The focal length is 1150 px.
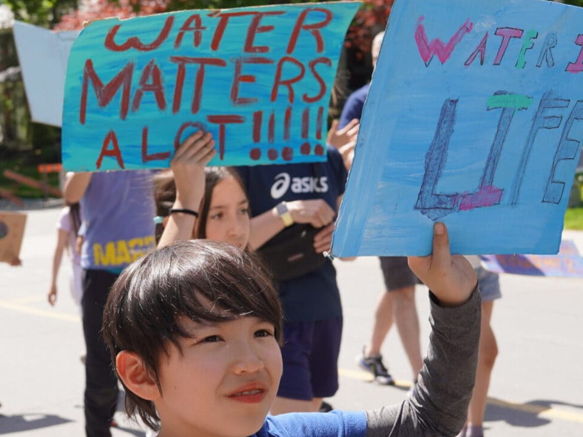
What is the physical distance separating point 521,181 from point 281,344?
2.02 ft

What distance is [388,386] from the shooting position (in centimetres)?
739

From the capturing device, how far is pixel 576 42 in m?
2.36

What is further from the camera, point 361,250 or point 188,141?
point 188,141

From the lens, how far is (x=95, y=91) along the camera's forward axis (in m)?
3.42

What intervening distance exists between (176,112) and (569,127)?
1400 millimetres

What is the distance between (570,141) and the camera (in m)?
2.40

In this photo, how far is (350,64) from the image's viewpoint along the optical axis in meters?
37.4

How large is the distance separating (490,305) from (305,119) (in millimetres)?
2557

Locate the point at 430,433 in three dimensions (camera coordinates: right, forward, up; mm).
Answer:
(263, 2191, -407)

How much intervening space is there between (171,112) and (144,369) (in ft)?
4.95

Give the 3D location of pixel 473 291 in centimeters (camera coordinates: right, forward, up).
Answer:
(33, 213, -13)

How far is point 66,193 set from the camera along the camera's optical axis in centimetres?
576

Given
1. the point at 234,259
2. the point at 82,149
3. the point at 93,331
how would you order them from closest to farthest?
the point at 234,259 < the point at 82,149 < the point at 93,331

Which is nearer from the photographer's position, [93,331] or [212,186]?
[212,186]

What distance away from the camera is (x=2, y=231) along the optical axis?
24.8ft

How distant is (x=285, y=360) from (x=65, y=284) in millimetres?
9009

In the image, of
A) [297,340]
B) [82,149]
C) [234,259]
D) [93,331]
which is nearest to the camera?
[234,259]

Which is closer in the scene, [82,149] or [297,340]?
[82,149]

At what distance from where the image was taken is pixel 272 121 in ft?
11.7

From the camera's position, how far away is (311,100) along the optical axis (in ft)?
11.9

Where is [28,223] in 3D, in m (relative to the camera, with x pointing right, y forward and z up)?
(-4.95, 21.48, -0.10)

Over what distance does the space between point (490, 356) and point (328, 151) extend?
1486mm
